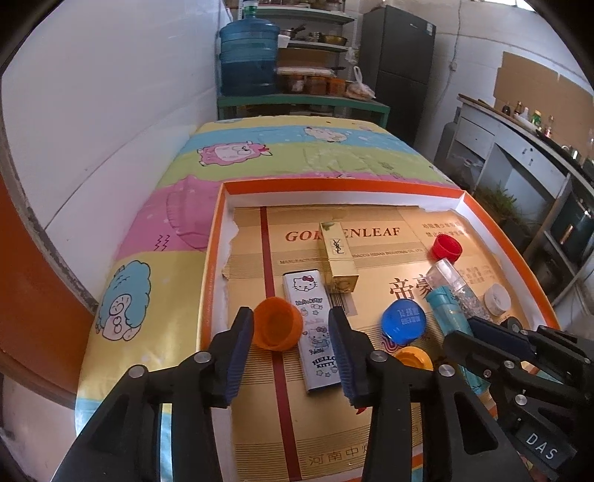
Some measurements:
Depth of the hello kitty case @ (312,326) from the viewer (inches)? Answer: Close to 4.9 in.
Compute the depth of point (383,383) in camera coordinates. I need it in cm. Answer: Estimated at 6.2 cm.
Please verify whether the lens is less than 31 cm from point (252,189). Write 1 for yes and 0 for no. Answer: 1
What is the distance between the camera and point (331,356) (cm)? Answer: 11.4 cm or so.
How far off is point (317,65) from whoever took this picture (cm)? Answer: Its depth is about 83.5 cm.
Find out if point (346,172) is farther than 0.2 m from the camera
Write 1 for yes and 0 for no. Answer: 1
